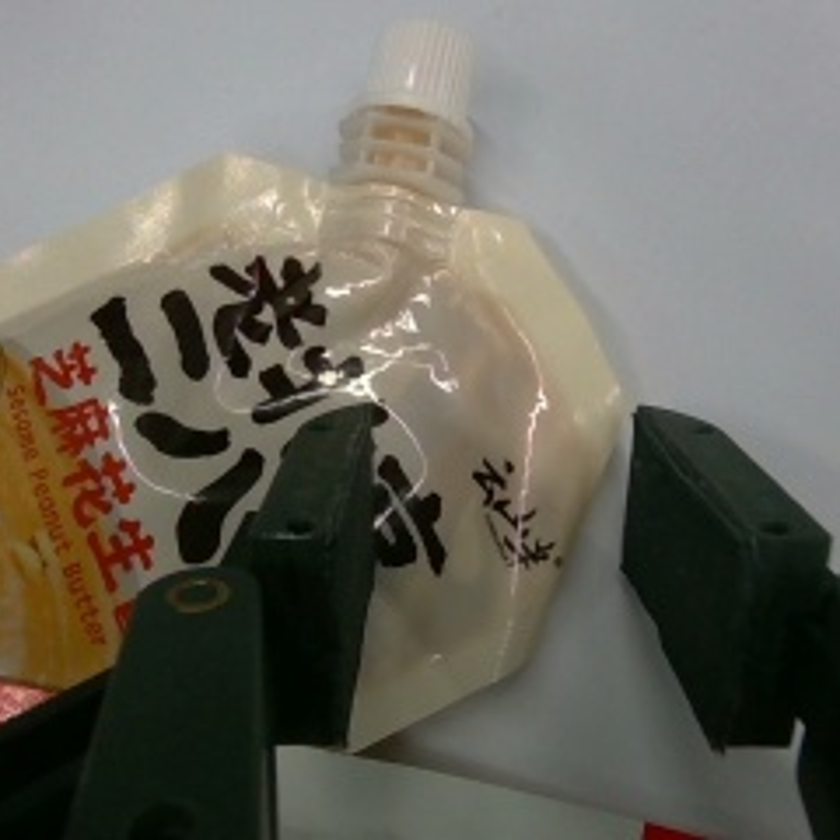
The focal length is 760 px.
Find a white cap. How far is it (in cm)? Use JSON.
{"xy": [418, 78], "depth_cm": 12.7}
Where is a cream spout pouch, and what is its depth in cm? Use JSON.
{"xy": [1, 456], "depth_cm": 10.4}
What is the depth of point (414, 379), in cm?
11.4
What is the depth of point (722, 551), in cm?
7.0
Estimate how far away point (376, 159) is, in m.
0.123
